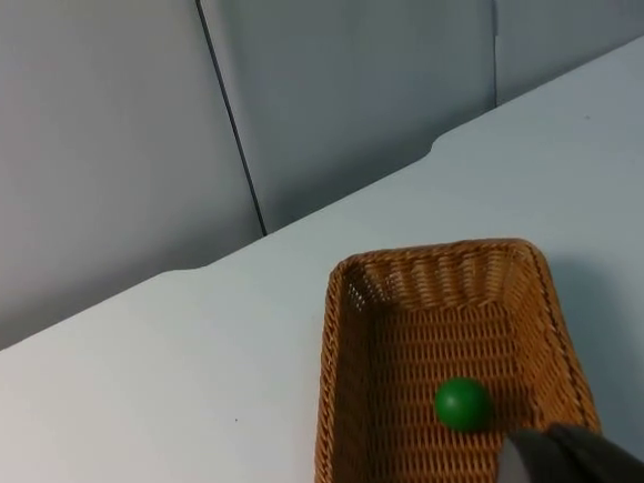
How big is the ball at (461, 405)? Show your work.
True size ≈ 4.3 cm
Edge pixels: (435, 405), (492, 405)
Size in the image = 492 − 435 = 57 px
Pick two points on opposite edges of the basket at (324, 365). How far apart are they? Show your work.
True size ≈ 19.9 cm
Edge pixels: (320, 385), (587, 385)
Size in the image = 587 − 320 = 267 px
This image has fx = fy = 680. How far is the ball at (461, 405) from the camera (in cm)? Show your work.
Distance from the camera = focal length × true size ÷ size in the image = 680 × 4.3 ÷ 57 = 51.3 cm
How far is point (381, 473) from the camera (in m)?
0.54
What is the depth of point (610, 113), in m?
0.90
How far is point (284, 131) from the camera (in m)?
0.85
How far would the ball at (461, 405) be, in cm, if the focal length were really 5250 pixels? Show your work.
Distance from the camera = focal length × true size ÷ size in the image = 5250 × 4.3 ÷ 57 = 396.1 cm
